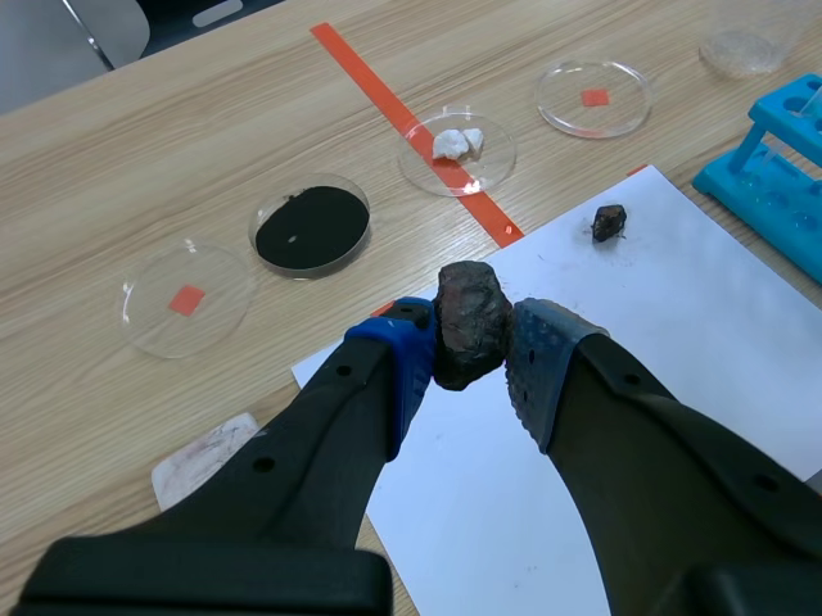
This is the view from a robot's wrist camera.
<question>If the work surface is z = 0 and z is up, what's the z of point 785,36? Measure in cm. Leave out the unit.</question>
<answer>3.1</answer>
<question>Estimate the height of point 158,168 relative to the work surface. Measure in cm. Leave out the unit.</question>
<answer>0.0</answer>
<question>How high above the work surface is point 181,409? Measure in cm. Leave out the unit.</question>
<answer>0.0</answer>
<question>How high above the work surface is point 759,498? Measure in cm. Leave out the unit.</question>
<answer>21.0</answer>
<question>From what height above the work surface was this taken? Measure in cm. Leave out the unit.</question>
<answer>28.6</answer>
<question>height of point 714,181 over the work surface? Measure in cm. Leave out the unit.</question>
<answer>1.5</answer>
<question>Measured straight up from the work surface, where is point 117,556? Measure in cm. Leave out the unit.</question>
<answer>22.8</answer>
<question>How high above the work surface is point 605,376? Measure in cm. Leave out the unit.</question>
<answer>18.8</answer>
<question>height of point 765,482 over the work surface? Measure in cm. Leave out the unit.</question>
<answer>20.6</answer>
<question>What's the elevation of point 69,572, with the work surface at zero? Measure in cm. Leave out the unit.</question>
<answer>22.9</answer>
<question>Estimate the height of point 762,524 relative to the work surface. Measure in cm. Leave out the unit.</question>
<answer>21.3</answer>
